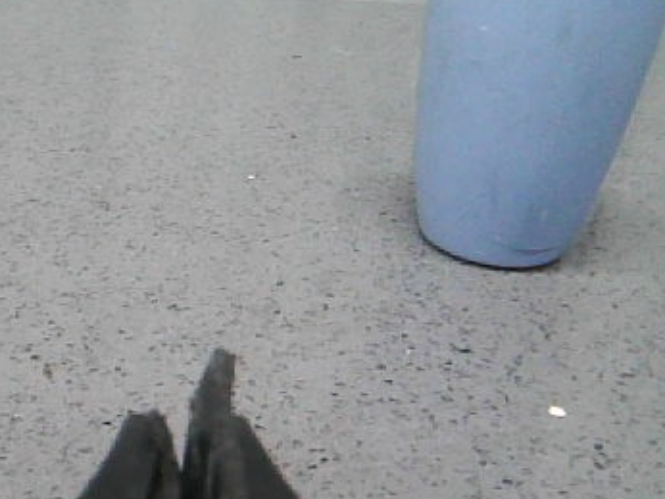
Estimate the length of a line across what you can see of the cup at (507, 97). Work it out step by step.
Real size ≈ 6.8 cm
Edges: (420, 86), (629, 114)
Size in the image = √((629 − 420)² + (114 − 86)²) = 211 px
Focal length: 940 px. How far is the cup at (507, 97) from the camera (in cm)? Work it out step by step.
Distance from the camera = focal length × real size ÷ size in the image = 940 × 6.8 ÷ 211 = 30.3 cm
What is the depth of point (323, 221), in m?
0.370
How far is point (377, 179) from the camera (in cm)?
41.4
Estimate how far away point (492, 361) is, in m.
0.284
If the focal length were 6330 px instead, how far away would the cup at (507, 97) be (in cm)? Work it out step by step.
Distance from the camera = focal length × real size ÷ size in the image = 6330 × 6.8 ÷ 211 = 204.0 cm
